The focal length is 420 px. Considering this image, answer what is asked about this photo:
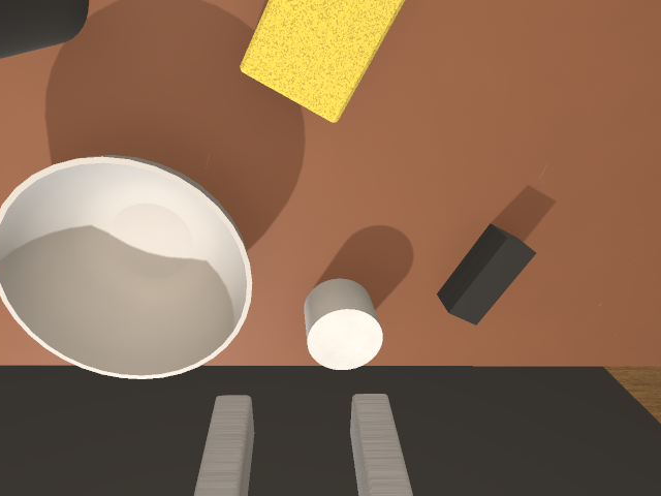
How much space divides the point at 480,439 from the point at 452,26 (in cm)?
55.8

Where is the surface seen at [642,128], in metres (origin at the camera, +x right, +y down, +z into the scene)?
(0.196, -0.075, 0.280)

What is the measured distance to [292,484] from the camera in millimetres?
516

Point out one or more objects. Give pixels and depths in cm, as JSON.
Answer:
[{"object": "bowl", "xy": [121, 267], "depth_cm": 27.5}, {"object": "sponge", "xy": [318, 49], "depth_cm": 21.3}, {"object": "block", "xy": [484, 274], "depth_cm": 28.6}, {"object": "cylinder", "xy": [341, 324], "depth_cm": 27.3}]

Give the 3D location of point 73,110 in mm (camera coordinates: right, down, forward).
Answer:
(-150, -81, 233)

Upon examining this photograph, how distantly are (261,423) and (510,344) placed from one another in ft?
1.271

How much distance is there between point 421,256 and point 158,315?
189 mm

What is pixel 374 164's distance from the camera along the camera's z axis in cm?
26.9

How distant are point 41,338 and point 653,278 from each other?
0.424 meters

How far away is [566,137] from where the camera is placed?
276 millimetres

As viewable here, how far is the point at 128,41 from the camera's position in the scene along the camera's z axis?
0.727 ft

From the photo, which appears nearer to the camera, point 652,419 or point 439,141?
point 439,141

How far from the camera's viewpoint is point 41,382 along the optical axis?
0.618 metres

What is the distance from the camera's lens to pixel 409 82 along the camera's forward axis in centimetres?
25.0

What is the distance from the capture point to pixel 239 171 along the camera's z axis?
260mm

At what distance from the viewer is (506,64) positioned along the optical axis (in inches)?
9.93
